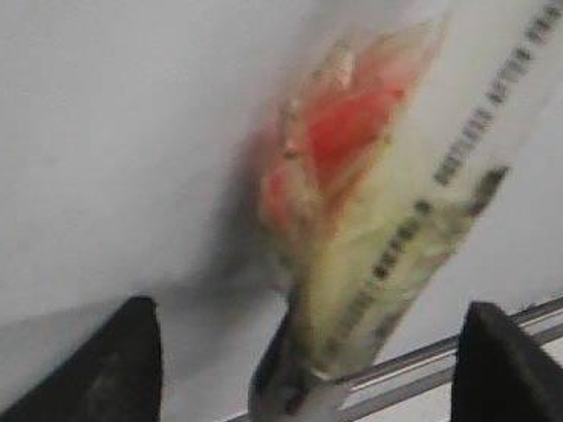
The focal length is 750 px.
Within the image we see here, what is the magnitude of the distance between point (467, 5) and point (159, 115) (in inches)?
1.62

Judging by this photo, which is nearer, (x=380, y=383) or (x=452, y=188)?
(x=452, y=188)

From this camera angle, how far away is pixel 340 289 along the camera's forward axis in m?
0.10

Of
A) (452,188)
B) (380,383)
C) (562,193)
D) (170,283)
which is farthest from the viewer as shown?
(380,383)

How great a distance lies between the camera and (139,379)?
0.333 feet

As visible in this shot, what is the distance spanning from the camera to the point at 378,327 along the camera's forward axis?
10.3 cm

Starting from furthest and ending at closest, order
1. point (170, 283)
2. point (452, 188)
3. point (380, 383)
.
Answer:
point (380, 383)
point (170, 283)
point (452, 188)

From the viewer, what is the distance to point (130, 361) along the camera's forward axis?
3.83 inches

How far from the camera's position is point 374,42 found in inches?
3.95

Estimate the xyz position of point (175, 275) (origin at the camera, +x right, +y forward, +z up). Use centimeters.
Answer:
(-1.7, 12.6, -1.0)

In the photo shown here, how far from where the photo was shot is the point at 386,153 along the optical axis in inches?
3.52

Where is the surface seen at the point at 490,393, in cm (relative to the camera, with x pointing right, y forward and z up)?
(2.7, 9.9, -2.3)

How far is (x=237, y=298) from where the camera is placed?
140mm

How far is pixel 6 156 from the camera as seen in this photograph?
9.1 cm

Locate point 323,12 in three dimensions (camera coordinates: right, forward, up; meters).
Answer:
(0.005, 0.093, 0.025)

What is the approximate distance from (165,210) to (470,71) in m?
0.05

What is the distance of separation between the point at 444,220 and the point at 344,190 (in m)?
0.01

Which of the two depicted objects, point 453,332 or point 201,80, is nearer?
point 201,80

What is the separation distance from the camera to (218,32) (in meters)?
0.09

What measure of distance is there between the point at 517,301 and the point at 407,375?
3.6cm

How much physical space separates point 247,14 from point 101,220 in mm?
38

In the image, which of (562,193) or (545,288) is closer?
(562,193)
